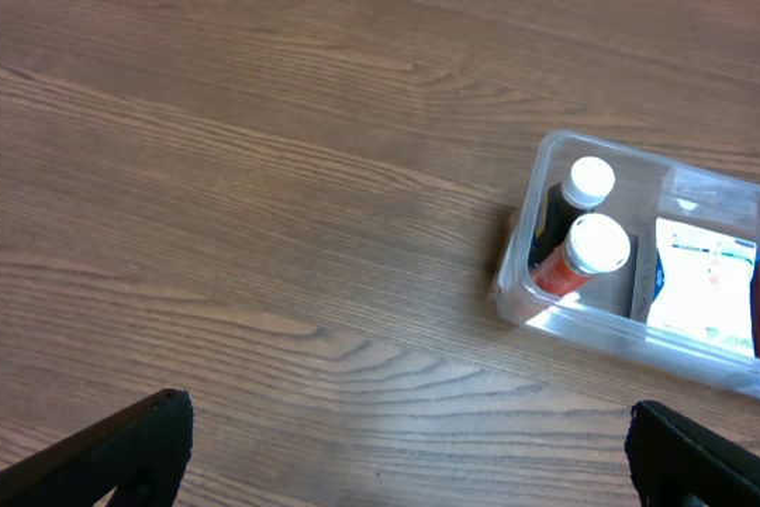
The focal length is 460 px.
**Question:** If the hand keeps moving straight where it points, how far until the fingertips are level with the dark bottle at (577, 195)? In inches, please. Reply in plain English.
**Answer:** Looking down the gripper's axis, the fingertips are behind the dark bottle at (577, 195) by 8.5 inches.

**Question:** The dark bottle at (577, 195) is on the left or the right of the end effector? Reply in plain English.
**Answer:** Compared with the jaws, the dark bottle at (577, 195) is off to the right.

